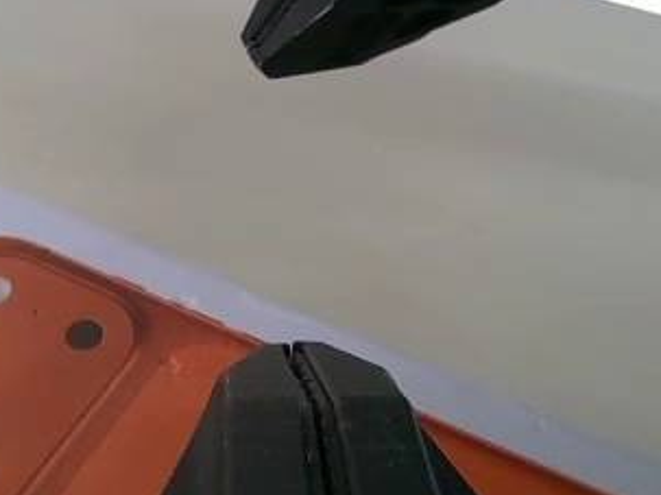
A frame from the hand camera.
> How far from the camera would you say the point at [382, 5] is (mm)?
147 mm
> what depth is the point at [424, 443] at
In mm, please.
74 mm
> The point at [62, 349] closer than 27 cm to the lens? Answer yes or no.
yes
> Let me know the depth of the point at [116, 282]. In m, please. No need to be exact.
0.22 m
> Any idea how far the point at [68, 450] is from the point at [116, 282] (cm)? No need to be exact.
6 cm
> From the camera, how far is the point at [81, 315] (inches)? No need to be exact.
8 in
